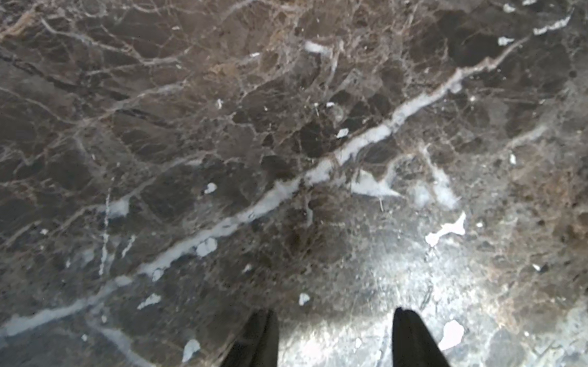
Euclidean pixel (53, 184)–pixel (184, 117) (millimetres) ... 53
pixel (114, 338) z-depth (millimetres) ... 150
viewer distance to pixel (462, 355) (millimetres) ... 145
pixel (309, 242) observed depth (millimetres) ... 143
